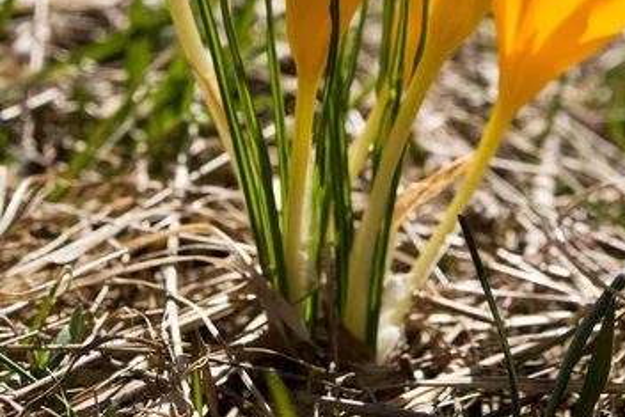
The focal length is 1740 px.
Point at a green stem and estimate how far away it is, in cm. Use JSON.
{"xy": [380, 199], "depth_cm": 22.7}
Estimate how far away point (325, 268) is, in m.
0.239
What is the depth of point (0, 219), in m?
0.263
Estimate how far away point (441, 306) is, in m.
0.257
